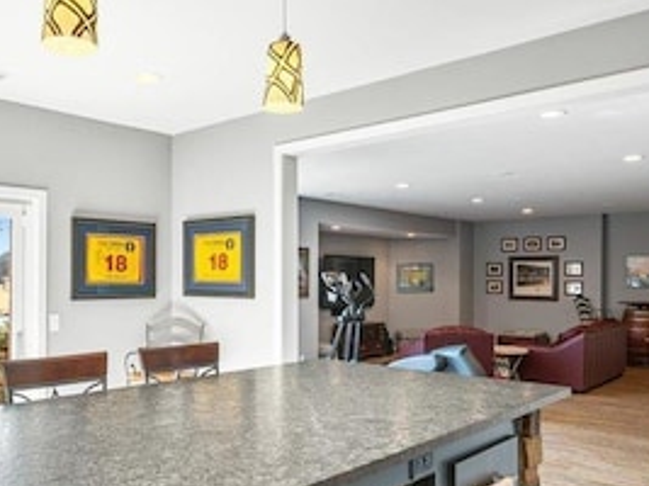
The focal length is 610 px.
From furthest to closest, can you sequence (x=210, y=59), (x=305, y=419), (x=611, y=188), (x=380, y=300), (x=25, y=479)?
(x=380, y=300) → (x=611, y=188) → (x=210, y=59) → (x=305, y=419) → (x=25, y=479)

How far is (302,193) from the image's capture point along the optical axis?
309 inches

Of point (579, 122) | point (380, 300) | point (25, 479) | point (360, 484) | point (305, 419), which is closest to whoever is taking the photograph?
point (25, 479)

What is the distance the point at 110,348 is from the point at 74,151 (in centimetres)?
142

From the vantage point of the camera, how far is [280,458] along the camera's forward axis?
1261mm

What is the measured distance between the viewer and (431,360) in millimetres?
4138

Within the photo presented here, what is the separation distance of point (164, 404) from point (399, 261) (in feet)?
34.7

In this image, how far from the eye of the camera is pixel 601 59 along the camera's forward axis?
120 inches

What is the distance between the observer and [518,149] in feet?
18.2

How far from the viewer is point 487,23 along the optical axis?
2.99m

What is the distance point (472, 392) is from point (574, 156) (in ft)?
14.6

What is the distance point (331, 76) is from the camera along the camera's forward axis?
3.57 meters

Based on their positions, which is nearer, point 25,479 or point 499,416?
point 25,479

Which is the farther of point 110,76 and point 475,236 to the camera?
point 475,236

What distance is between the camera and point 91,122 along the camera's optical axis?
164 inches

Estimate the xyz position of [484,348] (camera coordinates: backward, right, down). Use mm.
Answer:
(-6790, 1596, 1143)

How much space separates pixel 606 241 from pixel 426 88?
8.49m

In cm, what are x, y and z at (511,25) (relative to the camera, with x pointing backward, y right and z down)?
(-304, 80, -97)

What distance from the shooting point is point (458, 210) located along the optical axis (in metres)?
9.92

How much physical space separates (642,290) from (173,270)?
867 cm

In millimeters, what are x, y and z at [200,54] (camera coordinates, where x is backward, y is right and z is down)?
(-3114, -664, -956)

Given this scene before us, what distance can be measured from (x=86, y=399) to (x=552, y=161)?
5.33 metres
